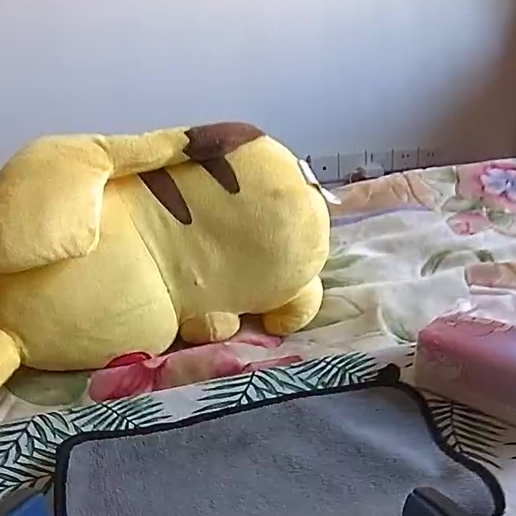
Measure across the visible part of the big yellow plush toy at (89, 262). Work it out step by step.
True size ≈ 22.6 cm
Endpoints: (53, 137), (117, 355)
Apparent size = sqrt((117 - 53)^2 + (355 - 137)^2) = 227 px
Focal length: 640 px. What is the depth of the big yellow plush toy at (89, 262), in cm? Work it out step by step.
Depth = focal length * true size / apparent size = 640 * 22.6 / 227 = 63.7 cm
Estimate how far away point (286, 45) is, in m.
1.530
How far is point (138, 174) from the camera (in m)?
0.631
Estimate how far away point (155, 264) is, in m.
0.625
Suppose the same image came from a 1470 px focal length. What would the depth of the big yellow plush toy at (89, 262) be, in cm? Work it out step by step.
Depth = focal length * true size / apparent size = 1470 * 22.6 / 227 = 146.4 cm
